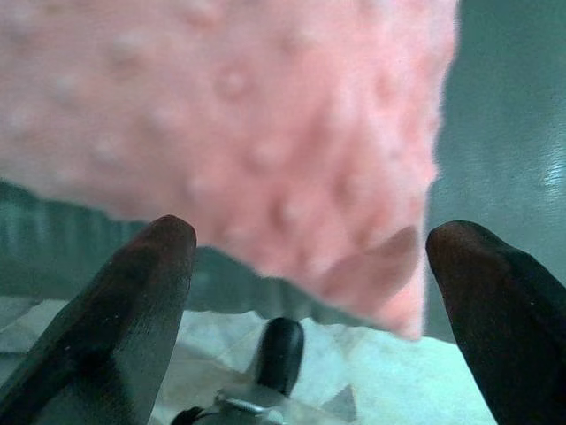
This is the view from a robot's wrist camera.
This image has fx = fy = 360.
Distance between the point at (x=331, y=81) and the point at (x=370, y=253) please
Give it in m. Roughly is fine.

Approximately 0.05 m

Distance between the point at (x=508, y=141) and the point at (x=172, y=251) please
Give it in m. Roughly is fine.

Approximately 0.15 m

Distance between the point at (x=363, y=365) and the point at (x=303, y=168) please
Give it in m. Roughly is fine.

Approximately 0.59 m

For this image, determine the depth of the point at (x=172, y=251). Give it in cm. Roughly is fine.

Approximately 8 cm

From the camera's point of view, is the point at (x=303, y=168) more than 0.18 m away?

No

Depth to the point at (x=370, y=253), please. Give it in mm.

Approximately 105 mm

